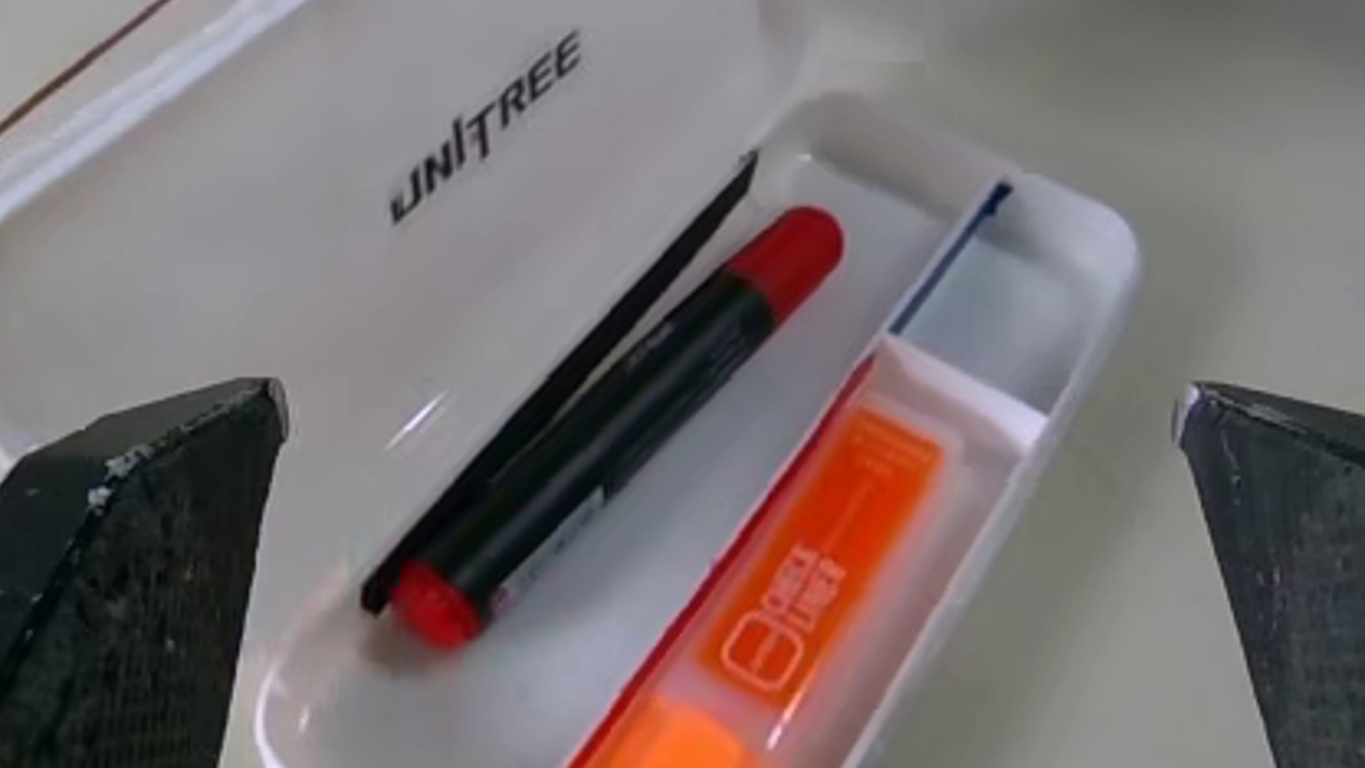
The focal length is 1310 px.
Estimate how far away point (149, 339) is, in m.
0.181
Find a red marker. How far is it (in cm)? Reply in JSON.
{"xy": [474, 569], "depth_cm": 22.3}
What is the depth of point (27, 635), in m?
0.063
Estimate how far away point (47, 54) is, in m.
0.326
